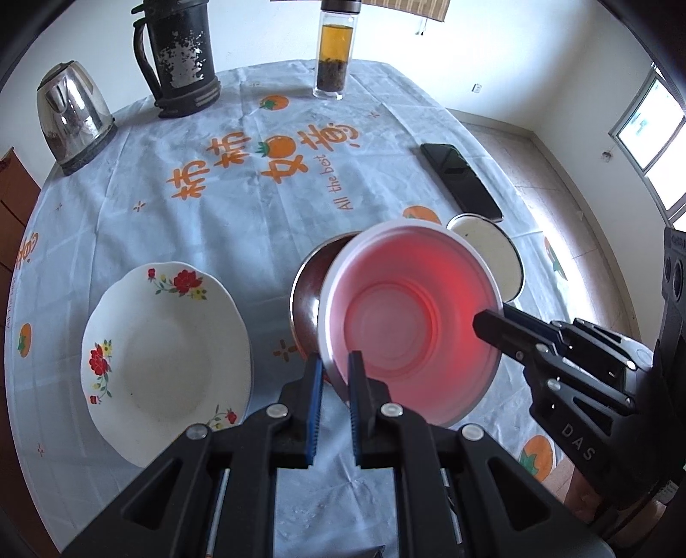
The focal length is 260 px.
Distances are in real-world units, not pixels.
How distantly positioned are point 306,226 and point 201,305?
0.455 feet

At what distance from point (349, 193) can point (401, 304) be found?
0.179 metres

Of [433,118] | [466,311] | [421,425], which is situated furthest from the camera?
[433,118]

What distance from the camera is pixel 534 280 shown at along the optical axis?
293 millimetres

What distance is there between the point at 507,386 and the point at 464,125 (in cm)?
263.8

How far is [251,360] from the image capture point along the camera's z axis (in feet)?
0.585

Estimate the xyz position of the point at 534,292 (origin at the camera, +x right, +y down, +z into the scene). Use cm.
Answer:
(27.6, -0.2, 28.6)

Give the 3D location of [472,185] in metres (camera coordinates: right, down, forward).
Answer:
(0.207, -0.163, 0.333)

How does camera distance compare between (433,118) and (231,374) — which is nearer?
(231,374)

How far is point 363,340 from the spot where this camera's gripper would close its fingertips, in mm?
45

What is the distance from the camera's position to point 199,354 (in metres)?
0.197

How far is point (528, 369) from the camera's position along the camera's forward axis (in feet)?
0.330

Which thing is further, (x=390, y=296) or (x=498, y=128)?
(x=498, y=128)

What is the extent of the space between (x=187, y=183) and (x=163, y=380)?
244mm

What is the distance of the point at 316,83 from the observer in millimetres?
374

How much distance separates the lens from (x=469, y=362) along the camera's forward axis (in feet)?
0.482

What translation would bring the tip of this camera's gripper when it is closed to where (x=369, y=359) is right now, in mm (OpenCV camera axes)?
(23, 9, 40)

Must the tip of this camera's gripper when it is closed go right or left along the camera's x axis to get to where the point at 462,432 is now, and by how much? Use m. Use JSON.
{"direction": "right", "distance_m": 0.039}

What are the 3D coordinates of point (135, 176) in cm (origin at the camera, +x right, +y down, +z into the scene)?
(-30.5, -17.7, 28.2)

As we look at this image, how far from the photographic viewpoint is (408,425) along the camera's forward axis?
69 mm

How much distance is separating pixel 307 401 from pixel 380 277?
0.105m

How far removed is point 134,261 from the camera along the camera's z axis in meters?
0.236

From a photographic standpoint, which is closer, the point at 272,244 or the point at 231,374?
the point at 231,374

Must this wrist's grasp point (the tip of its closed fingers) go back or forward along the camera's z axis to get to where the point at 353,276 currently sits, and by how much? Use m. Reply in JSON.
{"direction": "forward", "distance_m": 0.020}

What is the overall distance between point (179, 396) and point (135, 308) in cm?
9.1

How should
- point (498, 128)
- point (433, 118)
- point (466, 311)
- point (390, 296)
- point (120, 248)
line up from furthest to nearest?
point (498, 128) → point (433, 118) → point (120, 248) → point (390, 296) → point (466, 311)

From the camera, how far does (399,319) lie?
17.8 cm
